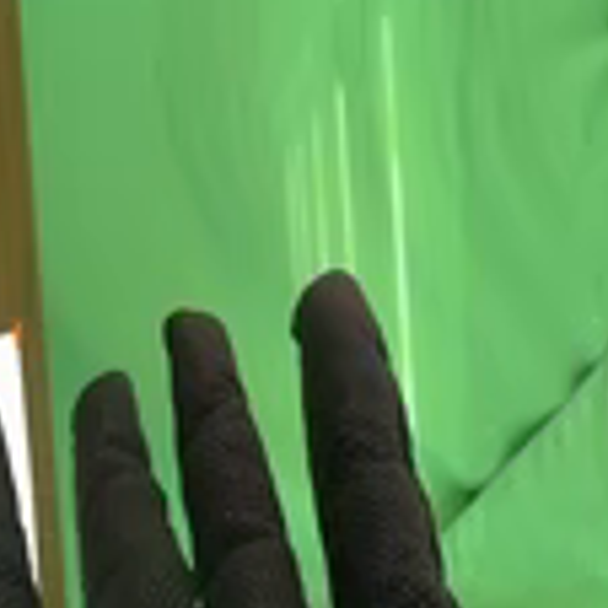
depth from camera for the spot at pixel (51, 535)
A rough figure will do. roughly 51 centimeters
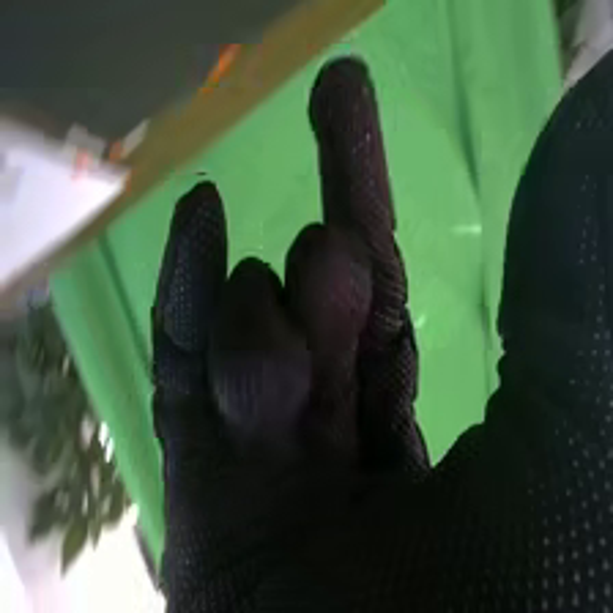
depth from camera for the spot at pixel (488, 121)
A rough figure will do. roughly 114 centimeters
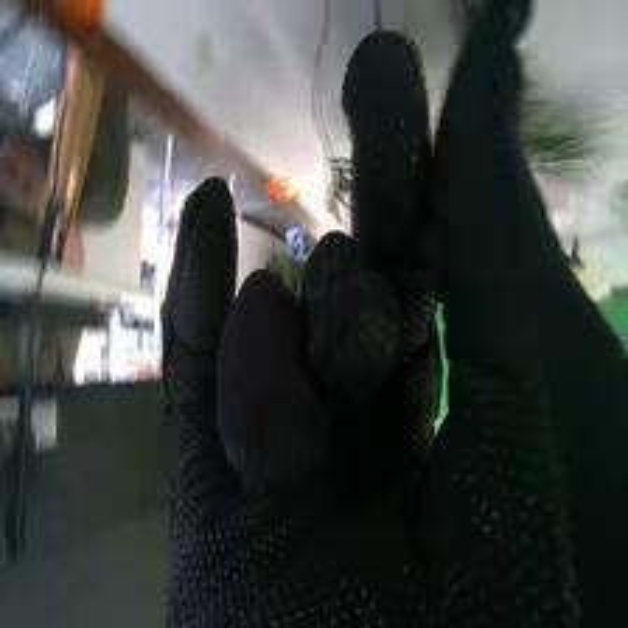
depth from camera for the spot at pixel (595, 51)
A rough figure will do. roughly 9 centimeters
